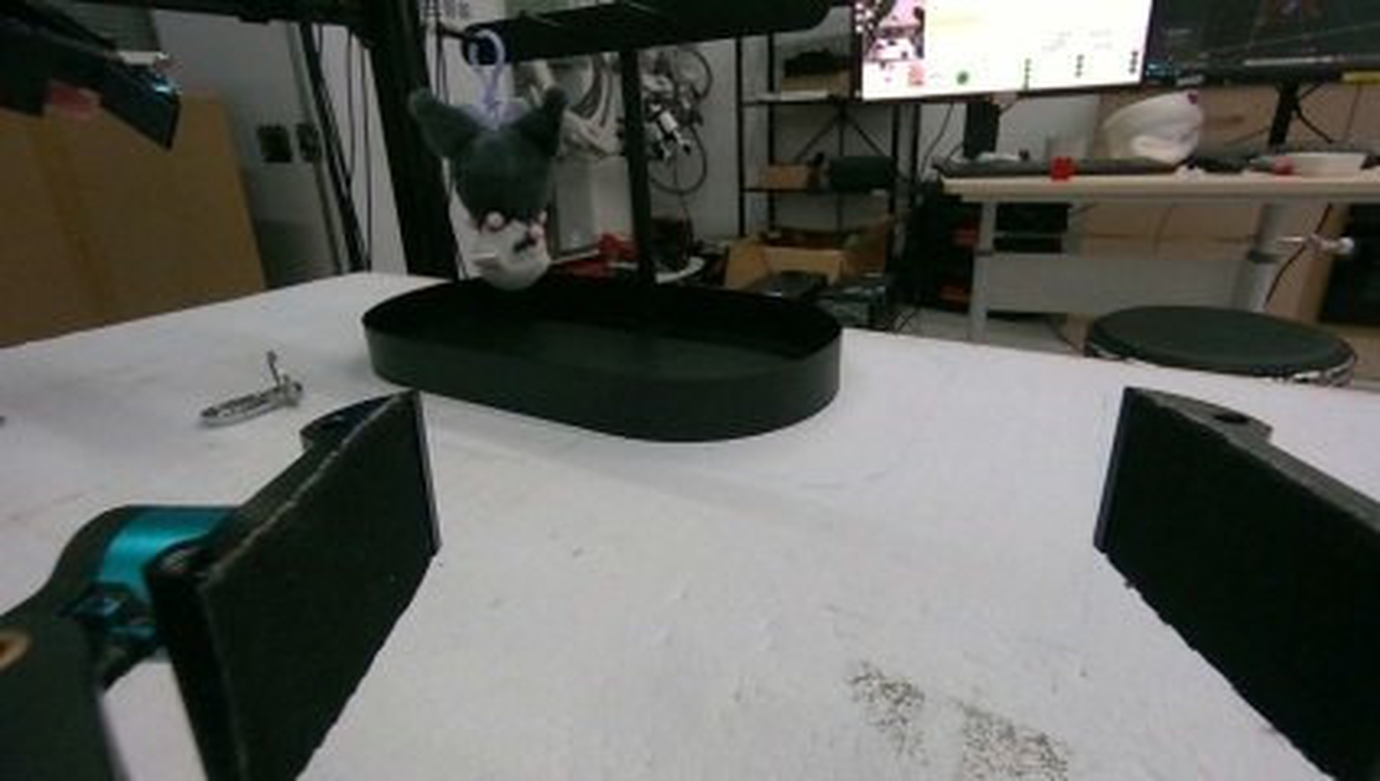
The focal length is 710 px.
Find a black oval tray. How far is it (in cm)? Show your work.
Location: (688, 359)
Endpoints: (367, 334), (837, 379)
Size in pixels = √((837 - 367)² + (379 - 334)²) = 472 px
Real size ≈ 25.2 cm
Distance from the camera = focal length · real size / size in pixels = 710 · 25.2 / 472 = 37.9 cm
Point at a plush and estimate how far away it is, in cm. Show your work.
Location: (499, 144)
Endpoints: (488, 112), (488, 281)
Size in pixels = 281 - 112 = 169 px
Real size ≈ 10.6 cm
Distance from the camera = focal length · real size / size in pixels = 710 · 10.6 / 169 = 44.5 cm
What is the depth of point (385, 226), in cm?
159.7
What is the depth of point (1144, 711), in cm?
16.3
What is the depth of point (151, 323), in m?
0.544
